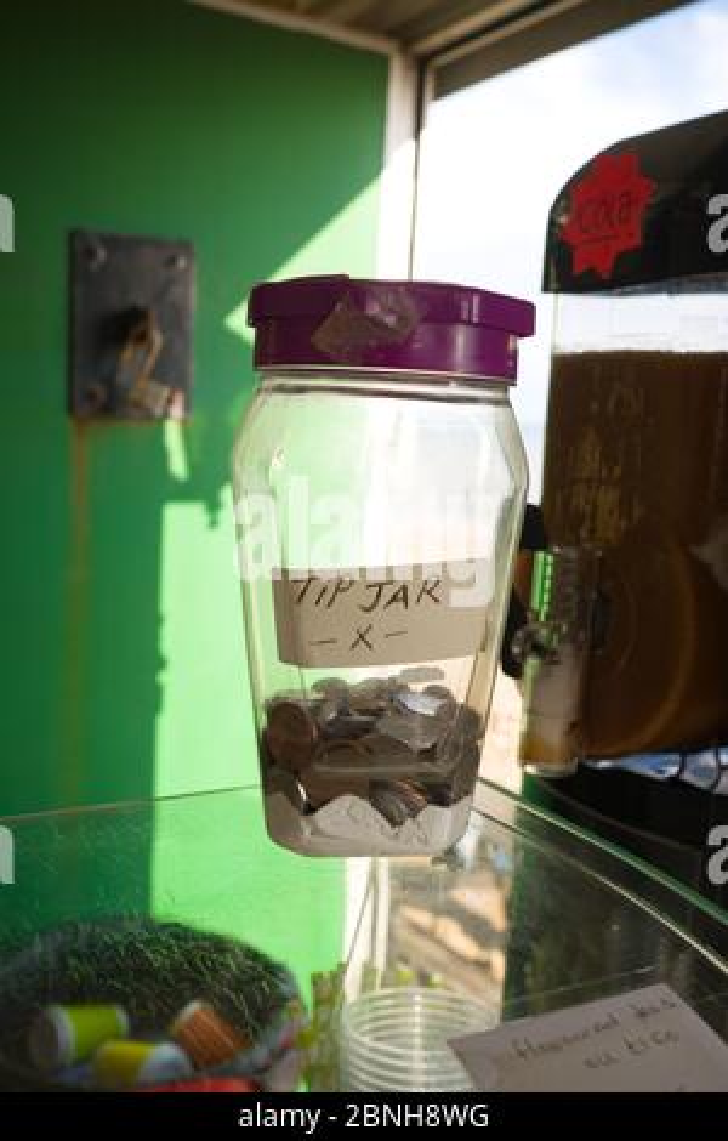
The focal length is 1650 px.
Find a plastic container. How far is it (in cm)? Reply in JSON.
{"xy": [374, 554], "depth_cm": 72.3}
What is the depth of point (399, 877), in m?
0.78
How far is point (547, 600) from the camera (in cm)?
79.1
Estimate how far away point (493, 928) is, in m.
0.74
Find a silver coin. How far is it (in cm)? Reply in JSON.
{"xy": [289, 734], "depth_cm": 68.2}
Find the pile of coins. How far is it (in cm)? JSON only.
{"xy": [372, 746], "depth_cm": 67.5}
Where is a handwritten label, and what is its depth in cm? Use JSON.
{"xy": [382, 615], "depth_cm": 67.4}
